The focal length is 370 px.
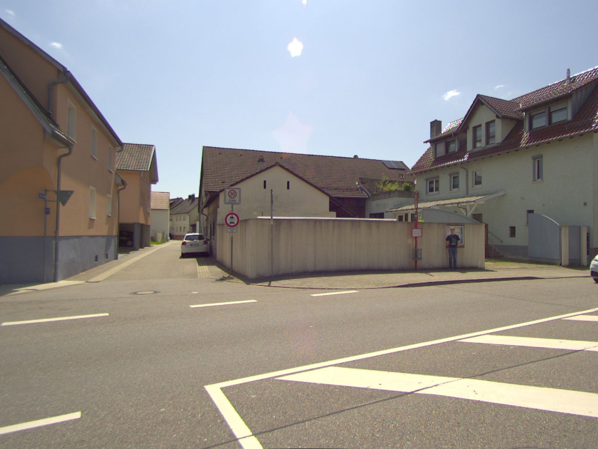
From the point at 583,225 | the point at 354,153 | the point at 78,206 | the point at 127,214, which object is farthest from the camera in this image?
the point at 354,153

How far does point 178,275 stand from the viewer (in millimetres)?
13738

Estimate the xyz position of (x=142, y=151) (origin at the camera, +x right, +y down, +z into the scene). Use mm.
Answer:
(-14931, -6709, 35878)

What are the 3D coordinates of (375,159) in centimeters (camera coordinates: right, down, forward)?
(893, -723, 4276)

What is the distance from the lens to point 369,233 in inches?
570

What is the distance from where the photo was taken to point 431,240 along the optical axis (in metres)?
15.5

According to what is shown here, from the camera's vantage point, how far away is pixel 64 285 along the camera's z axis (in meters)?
11.4

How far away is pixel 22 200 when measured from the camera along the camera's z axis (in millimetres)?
12170

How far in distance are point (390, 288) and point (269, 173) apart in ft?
45.4

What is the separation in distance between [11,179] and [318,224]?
10016mm

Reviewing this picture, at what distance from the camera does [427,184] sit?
31.2 m

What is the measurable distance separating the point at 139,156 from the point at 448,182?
1078 inches

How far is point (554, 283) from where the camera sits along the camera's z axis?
11119 millimetres

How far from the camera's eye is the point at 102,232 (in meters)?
20.5

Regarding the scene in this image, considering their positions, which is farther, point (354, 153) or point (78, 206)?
point (354, 153)

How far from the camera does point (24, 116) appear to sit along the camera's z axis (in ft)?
38.5

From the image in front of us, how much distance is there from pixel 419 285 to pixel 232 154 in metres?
29.6

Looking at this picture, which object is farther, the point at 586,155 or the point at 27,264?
the point at 586,155

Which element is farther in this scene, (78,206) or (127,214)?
(127,214)

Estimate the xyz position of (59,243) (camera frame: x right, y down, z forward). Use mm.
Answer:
(-8794, 663, 13869)

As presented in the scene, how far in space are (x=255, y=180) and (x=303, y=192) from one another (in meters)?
3.05

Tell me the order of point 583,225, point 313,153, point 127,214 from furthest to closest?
point 313,153, point 127,214, point 583,225

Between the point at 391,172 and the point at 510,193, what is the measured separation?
17.7m
